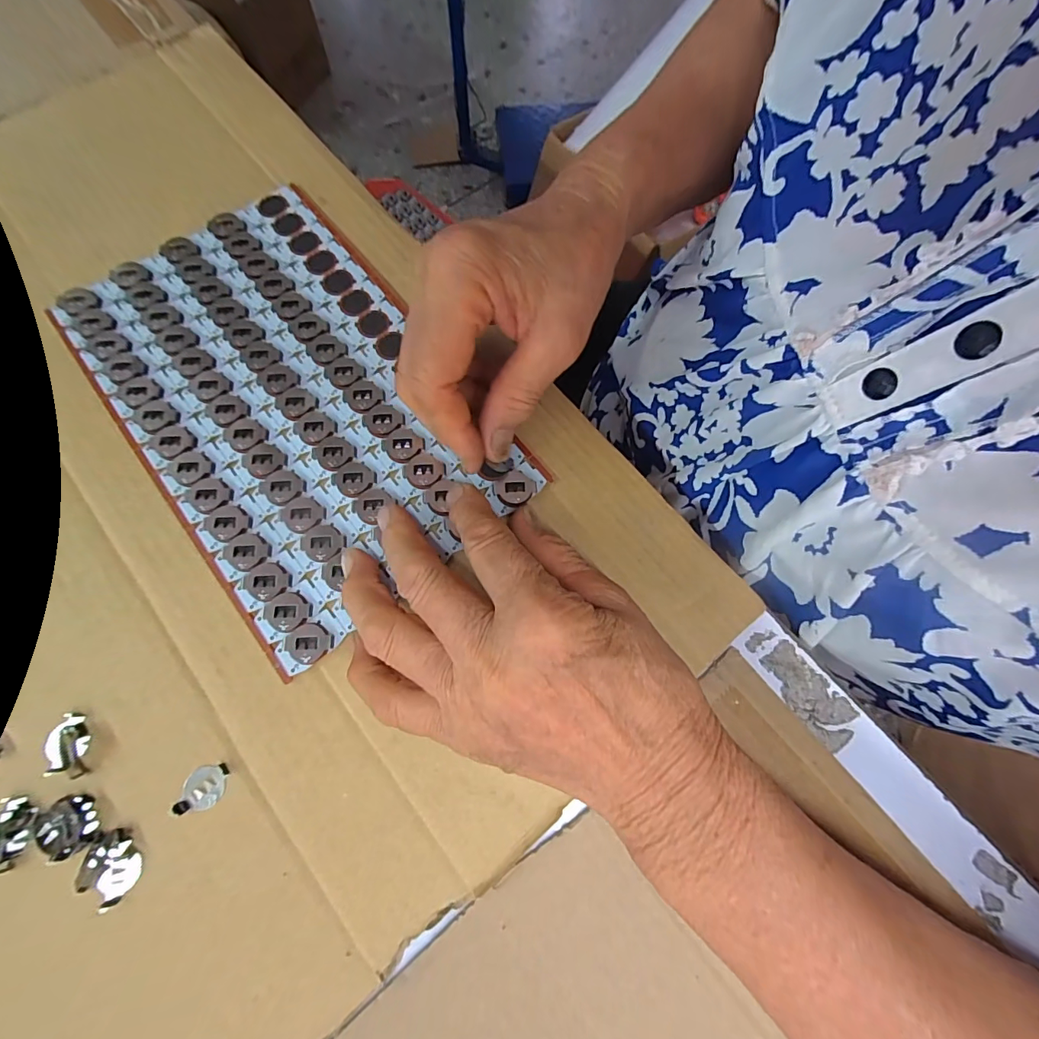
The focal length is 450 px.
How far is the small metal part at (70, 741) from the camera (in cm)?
19.2
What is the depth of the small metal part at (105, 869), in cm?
18.0
